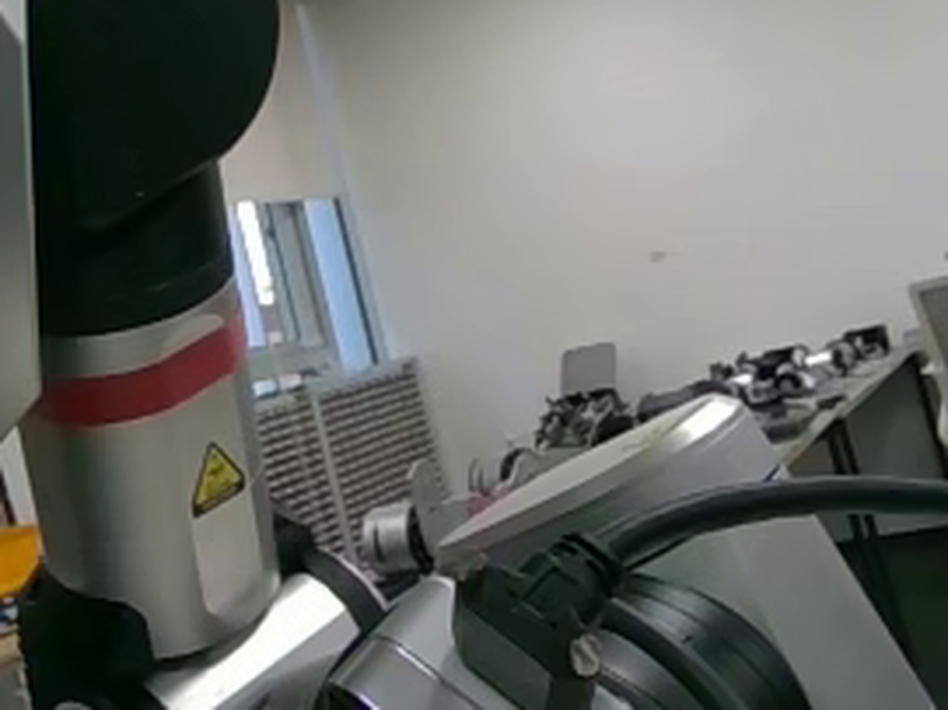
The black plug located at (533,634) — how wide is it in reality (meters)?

0.019

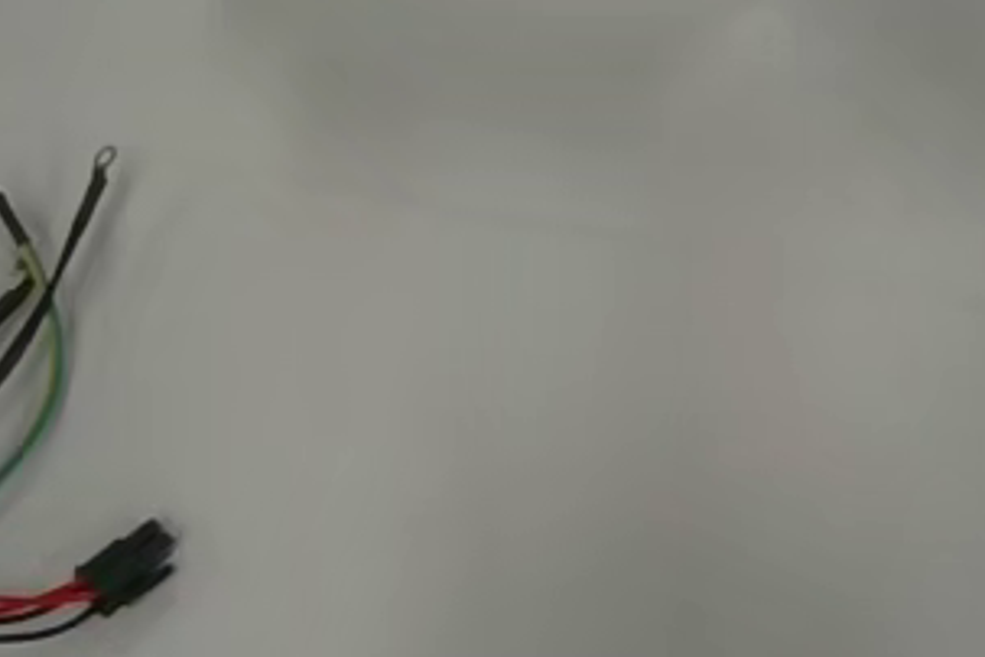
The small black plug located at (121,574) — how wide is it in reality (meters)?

0.017

